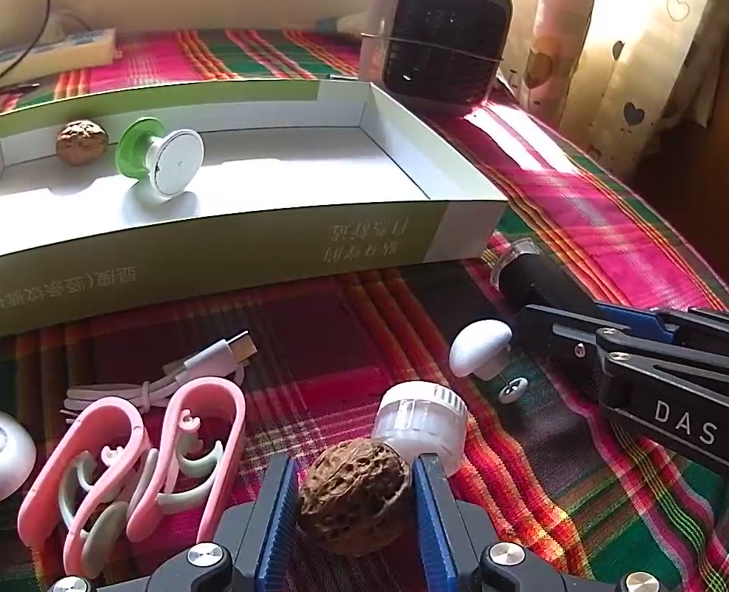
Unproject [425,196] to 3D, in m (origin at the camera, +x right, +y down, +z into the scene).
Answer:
(0.034, -0.057, 0.254)

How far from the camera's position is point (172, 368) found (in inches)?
5.22

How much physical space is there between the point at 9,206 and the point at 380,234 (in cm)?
18.7

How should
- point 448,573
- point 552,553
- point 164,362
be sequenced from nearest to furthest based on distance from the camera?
point 448,573, point 552,553, point 164,362

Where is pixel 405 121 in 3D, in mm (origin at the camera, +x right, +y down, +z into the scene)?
(25, -106, 262)

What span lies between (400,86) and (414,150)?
118 mm

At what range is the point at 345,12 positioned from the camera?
21.81 inches

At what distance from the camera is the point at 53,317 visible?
13.4cm

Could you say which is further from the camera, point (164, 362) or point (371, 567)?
point (164, 362)

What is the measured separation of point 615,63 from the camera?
71.3cm

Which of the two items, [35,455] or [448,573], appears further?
[35,455]

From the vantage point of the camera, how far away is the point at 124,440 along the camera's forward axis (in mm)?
106

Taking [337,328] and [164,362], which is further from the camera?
[337,328]

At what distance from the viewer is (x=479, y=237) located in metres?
0.212

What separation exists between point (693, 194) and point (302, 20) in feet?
2.835

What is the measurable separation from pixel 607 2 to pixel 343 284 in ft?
2.871

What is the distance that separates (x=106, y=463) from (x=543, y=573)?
0.337ft

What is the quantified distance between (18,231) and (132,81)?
0.696ft

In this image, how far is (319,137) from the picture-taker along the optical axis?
282 mm

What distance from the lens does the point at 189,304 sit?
0.528 ft

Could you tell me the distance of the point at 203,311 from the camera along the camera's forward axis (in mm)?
161

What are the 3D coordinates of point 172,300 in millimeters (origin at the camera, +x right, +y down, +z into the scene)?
(-71, 0, 159)

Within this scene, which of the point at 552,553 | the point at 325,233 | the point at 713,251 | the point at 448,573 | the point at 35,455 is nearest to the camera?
the point at 448,573
